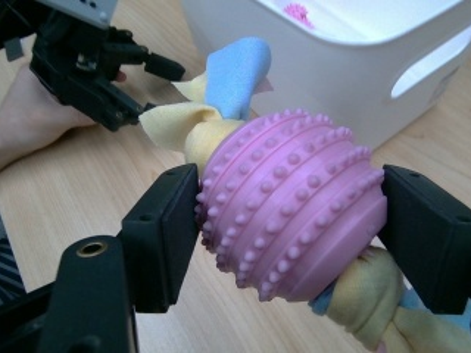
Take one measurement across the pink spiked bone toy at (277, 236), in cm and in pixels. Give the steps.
Physical size: about 5.2 cm
Edge pixels: (220, 267), (382, 181)
Size in pixels = sqrt((382 - 220)^2 + (267 - 181)^2) = 183 px
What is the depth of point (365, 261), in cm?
8.7
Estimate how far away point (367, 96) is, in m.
0.196
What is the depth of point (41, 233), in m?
0.290
